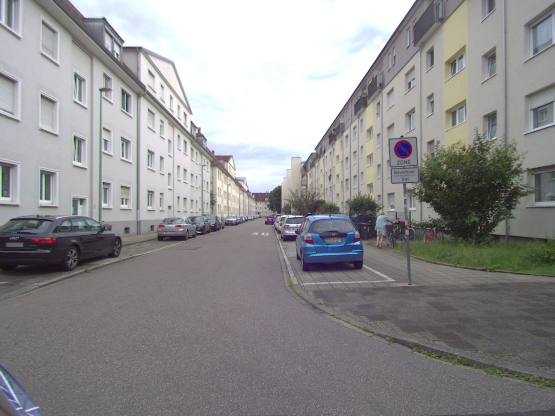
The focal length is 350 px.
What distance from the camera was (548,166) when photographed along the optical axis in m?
12.2

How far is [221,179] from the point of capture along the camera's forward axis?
6819 centimetres

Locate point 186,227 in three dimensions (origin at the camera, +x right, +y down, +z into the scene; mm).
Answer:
(-5466, 1121, 20792)

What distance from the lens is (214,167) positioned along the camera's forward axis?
6186 cm

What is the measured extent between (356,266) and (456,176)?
4.97 m

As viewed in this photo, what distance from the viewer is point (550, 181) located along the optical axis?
13.0 metres

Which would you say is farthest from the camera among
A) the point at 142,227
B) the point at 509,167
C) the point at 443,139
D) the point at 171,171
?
the point at 171,171

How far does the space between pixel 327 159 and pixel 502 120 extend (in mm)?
43656

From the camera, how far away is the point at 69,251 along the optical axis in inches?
357

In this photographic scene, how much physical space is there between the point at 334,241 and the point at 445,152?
639 centimetres

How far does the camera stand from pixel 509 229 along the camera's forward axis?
14.2 metres

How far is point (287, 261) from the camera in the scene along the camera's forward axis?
39.5ft

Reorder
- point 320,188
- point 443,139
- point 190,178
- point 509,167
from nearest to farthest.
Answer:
1. point 509,167
2. point 443,139
3. point 190,178
4. point 320,188

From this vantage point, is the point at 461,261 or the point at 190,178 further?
the point at 190,178

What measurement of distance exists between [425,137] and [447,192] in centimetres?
1098

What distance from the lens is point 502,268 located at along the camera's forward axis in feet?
28.3

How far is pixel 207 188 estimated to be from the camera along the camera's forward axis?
5372 centimetres

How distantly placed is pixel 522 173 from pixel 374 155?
22.0 metres

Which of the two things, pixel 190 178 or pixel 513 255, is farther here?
pixel 190 178

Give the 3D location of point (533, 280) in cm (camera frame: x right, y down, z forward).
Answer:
(562, 154, 760)

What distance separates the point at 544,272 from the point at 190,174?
37.8 metres

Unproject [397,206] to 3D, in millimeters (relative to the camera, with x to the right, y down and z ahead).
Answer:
(9262, -108, 26726)
